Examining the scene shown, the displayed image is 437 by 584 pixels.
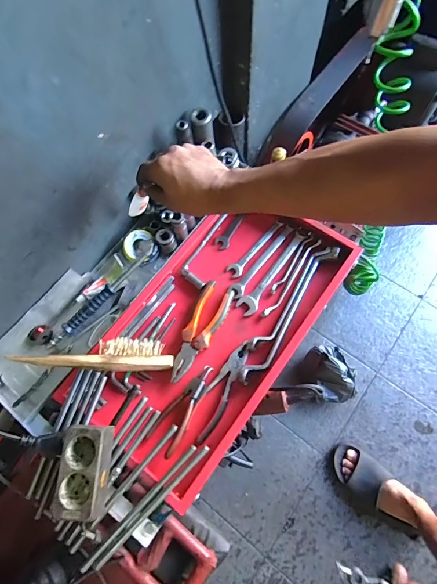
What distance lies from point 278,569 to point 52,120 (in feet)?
3.599

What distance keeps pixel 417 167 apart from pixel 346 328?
859mm

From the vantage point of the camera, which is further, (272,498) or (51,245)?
(272,498)

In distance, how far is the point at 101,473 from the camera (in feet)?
1.419

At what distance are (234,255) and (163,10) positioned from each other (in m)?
0.357

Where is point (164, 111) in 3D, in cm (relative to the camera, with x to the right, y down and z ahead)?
(-8.1, -27.1, 50.0)

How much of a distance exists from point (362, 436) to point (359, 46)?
100.0 centimetres

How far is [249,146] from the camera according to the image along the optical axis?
711 mm

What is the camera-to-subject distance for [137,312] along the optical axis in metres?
0.562

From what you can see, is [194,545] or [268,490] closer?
[194,545]

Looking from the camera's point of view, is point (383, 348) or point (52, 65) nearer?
point (52, 65)

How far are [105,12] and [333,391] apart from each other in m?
0.944

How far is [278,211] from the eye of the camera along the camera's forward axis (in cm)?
39.1

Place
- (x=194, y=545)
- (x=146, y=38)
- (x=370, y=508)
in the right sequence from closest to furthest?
(x=146, y=38)
(x=194, y=545)
(x=370, y=508)

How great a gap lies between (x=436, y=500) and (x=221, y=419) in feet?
2.573

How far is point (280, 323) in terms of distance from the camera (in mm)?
549

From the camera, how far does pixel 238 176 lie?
15.29 inches

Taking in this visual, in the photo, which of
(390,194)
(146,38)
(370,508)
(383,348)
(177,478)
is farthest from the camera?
(383,348)

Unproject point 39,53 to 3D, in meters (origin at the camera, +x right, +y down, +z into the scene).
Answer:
(-0.171, -0.227, 0.319)

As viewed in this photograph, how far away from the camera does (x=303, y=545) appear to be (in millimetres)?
888

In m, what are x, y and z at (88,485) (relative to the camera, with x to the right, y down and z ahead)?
(-0.166, 0.248, 0.428)

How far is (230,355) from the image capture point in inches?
21.77

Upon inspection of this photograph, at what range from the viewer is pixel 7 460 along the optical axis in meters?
0.529
